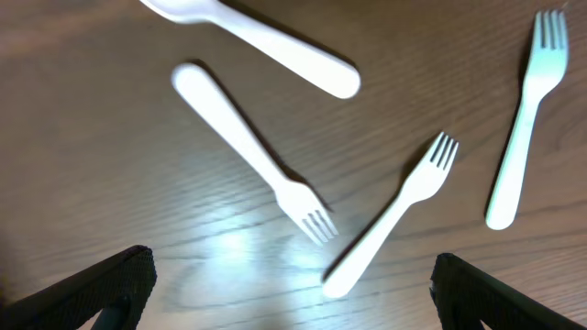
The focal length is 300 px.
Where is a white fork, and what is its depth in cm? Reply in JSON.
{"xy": [198, 90], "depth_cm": 19.9}
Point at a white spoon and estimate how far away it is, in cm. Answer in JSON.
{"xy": [321, 68], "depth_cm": 19.7}
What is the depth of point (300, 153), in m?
0.219
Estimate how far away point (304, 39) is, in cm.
19.5
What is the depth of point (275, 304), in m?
0.260
